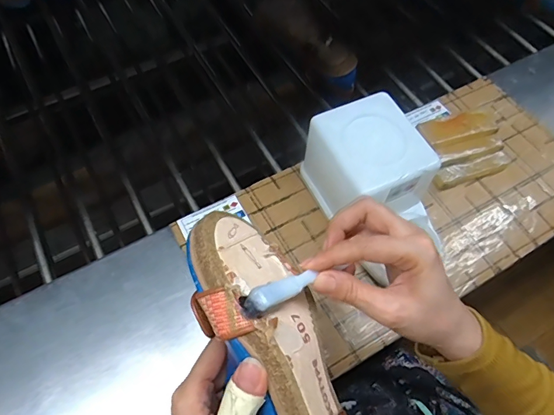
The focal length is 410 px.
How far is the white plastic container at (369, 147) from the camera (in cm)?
45.7
